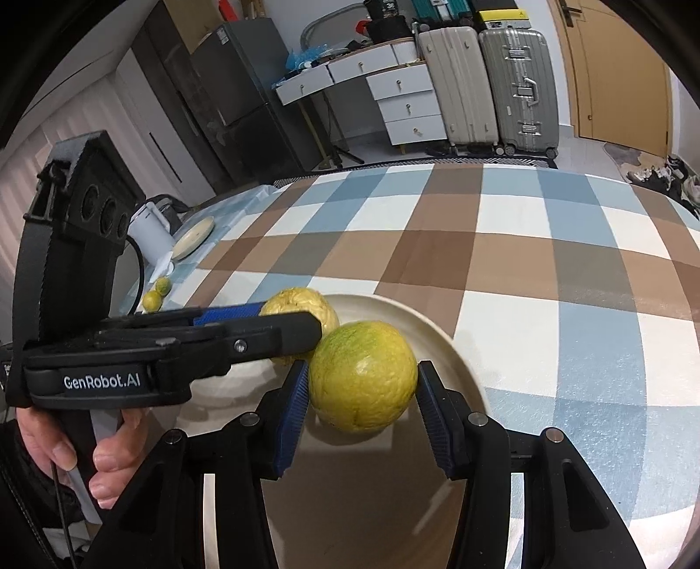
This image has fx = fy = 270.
Query: Between the claim that the smooth yellow-green fruit at (363, 378) is further left than the smoother green-yellow fruit at (152, 301) and the claim that the smoother green-yellow fruit at (152, 301) is further left than the smooth yellow-green fruit at (363, 378), which is mistaken, the second claim or the first claim?
Result: the first claim
Query: If the camera had to dodge the smoother green-yellow fruit at (152, 301), which way should it dodge, left or right?
Result: right
Query: If you push the cream plate at (188, 244) toward the centre of the photo, on which side of it are you, left or right?
Result: left
Query: Sweeping your eyes across from the right edge, would the cream plate at (188, 244) be seen before or after the midpoint?
Result: after
